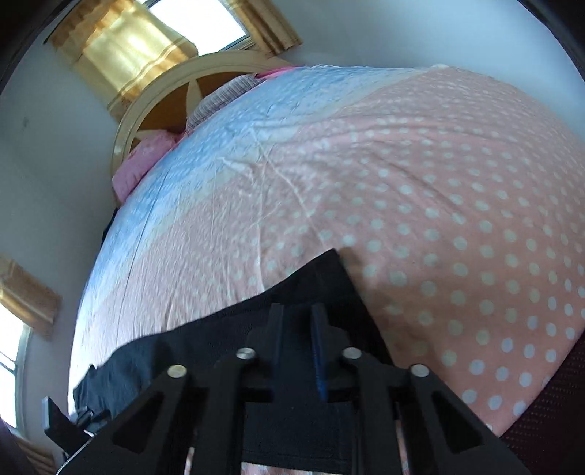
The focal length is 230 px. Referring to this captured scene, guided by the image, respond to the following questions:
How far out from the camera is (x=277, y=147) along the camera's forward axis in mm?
359

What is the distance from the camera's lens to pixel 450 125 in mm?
174

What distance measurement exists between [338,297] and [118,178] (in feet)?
5.75

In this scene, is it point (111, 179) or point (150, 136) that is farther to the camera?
point (111, 179)

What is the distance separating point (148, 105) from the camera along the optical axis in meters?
1.20

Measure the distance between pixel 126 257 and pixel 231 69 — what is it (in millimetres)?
1558

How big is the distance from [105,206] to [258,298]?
236.9 centimetres

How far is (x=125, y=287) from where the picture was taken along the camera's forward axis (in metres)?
0.42

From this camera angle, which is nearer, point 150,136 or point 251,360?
point 251,360

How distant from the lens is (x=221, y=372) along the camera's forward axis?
0.226 feet

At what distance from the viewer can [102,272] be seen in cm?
63.8

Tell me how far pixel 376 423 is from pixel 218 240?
268mm

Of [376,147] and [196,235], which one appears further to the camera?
[196,235]

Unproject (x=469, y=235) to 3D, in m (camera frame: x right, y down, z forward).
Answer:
(0.120, -0.011, 0.120)

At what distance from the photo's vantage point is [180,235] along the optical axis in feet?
1.20

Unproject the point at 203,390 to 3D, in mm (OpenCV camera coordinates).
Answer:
(-31, 48, 62)

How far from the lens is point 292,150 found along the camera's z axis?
321mm

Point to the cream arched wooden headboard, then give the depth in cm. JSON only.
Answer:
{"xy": [161, 99], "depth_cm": 120.8}
